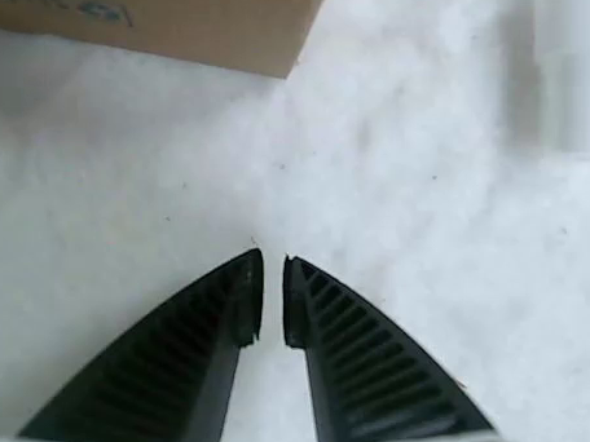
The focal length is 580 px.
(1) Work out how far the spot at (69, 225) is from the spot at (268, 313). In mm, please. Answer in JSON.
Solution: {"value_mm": 52}
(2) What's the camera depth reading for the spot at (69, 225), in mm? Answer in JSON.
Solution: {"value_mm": 141}
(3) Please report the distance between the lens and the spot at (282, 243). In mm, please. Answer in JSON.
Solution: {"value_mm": 145}
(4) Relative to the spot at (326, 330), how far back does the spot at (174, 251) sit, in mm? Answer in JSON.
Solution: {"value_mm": 32}
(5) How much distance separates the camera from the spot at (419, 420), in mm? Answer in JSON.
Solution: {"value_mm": 88}
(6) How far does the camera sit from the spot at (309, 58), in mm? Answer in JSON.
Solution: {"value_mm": 146}
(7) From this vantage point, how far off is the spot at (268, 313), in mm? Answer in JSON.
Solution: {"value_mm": 144}
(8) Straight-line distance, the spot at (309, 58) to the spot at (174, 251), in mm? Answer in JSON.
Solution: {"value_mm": 59}
